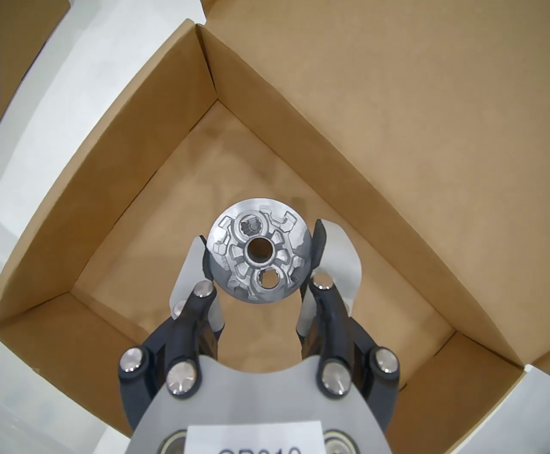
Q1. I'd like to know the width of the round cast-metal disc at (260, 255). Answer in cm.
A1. 5.4 cm

